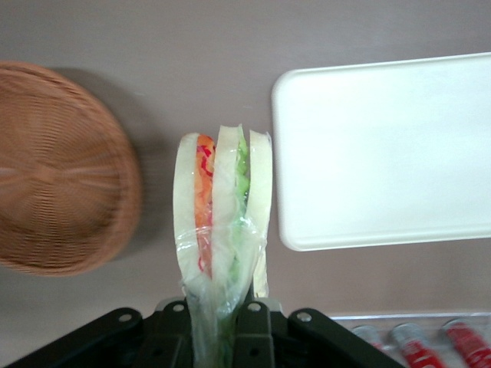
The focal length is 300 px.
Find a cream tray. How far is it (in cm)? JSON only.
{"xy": [383, 152], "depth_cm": 42.4}
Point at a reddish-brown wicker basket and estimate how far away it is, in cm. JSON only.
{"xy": [54, 168], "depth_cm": 42.4}
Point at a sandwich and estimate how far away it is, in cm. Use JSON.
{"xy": [223, 208], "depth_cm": 13.0}
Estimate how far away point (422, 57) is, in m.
0.386
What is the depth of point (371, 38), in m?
0.380
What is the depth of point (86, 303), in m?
0.518
